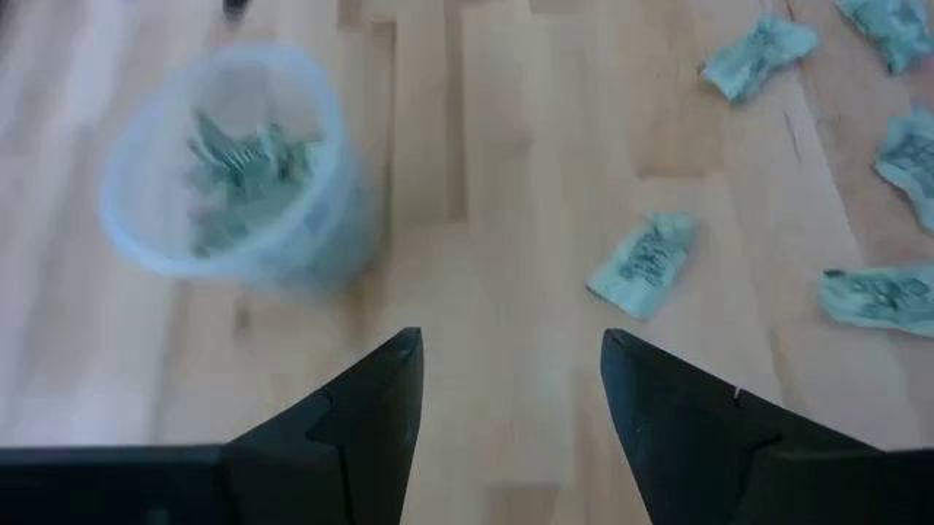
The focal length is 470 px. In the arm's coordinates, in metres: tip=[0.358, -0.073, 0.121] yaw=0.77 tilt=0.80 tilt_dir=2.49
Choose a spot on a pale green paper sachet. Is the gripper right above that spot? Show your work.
Pale green paper sachet: pixel (880, 298)
Going straight down, the gripper lands at: (532, 415)
Gap right in the picture ≈ 0.148 m
Gap up in the picture ≈ 0.042 m
Picture right, in the arm's axes = (cos(yaw), sin(yaw)) = (cos(0.77), sin(0.77)) = (0.718, 0.696)
Picture up, in the arm's axes = (-sin(yaw), cos(yaw)) = (-0.696, 0.718)
Move = gap right · picture right + gap up · picture up = 0.148 · (0.718, 0.696) + 0.042 · (-0.696, 0.718) = (0.077, 0.133) m
Goal = tip + move = (0.358, -0.073) + (0.077, 0.133) = (0.435, 0.060) m
Distance to move = √(0.077² + 0.133²) = 0.154 m
Lined up (within 0.02 m)? 0.154 ≥ 0.02, so no
